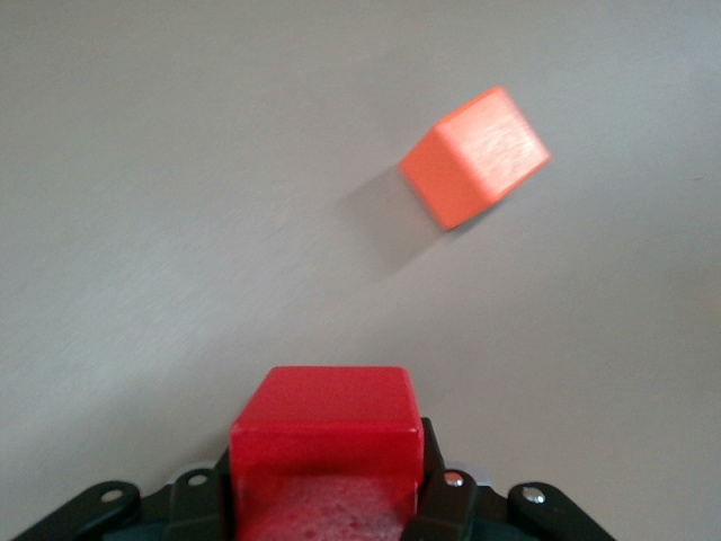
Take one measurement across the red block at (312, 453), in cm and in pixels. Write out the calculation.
Real size: about 4.9 cm
Edge pixels: (230, 453), (423, 453)
Apparent size = 423 - 230 = 193 px
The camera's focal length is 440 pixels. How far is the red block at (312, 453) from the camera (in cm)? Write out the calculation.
Distance from the camera = focal length * real size / apparent size = 440 * 4.9 / 193 = 11.2 cm
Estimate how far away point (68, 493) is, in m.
0.169
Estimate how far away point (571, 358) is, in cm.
26.6
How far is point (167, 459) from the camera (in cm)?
18.2
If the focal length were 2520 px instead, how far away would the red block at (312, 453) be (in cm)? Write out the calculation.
Distance from the camera = focal length * real size / apparent size = 2520 * 4.9 / 193 = 64.0 cm
